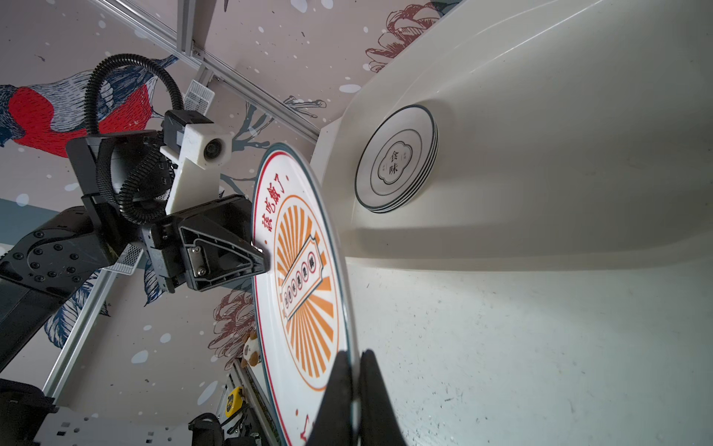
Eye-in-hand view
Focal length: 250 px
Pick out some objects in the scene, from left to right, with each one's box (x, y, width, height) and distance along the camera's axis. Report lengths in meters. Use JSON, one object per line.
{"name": "yellow tape measure", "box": [225, 387, 19, 32], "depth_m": 0.611}
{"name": "white plate with black rim", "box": [355, 105, 82, 107], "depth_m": 0.434}

